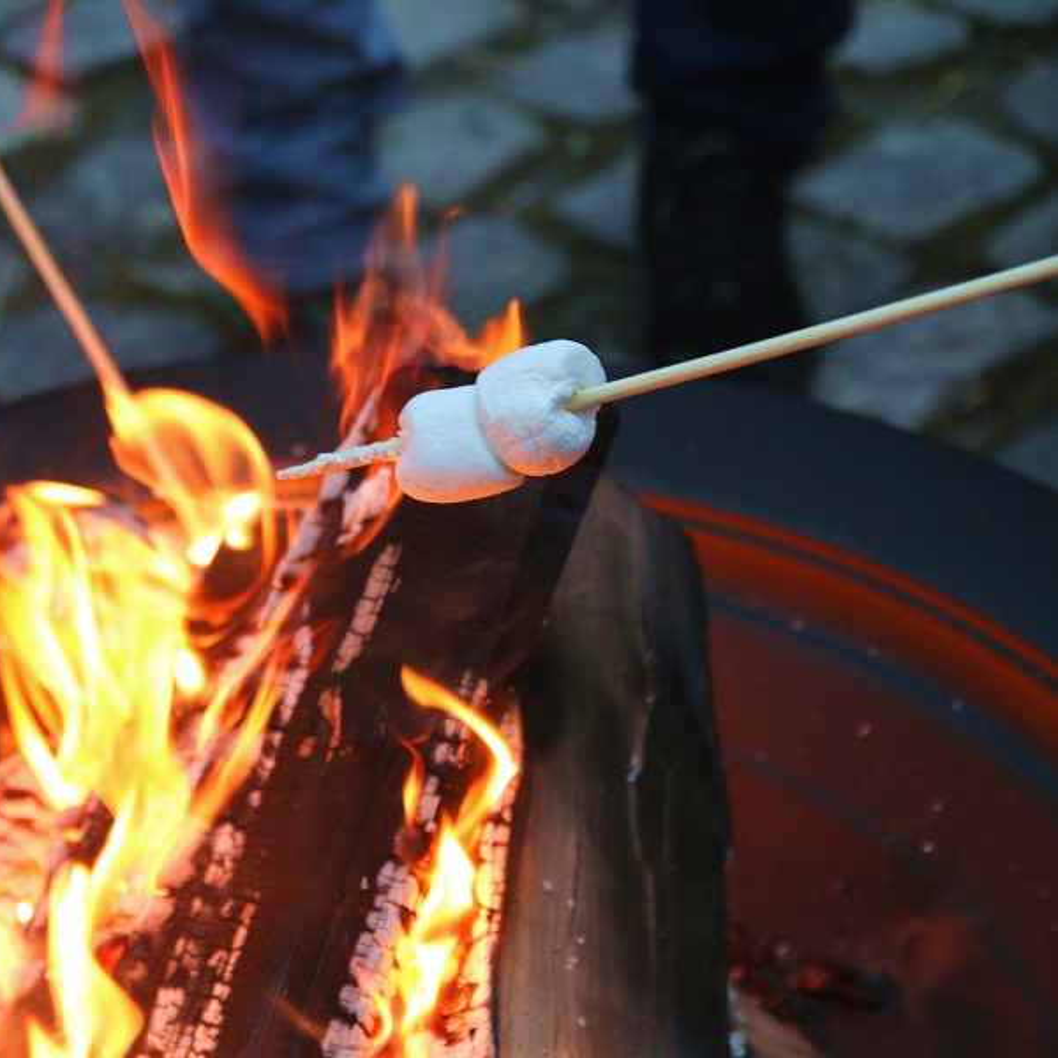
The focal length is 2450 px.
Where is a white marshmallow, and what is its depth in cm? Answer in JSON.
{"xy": [538, 406], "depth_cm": 54.2}
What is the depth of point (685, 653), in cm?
64.5
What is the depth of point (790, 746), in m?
0.686
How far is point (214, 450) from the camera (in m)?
0.722
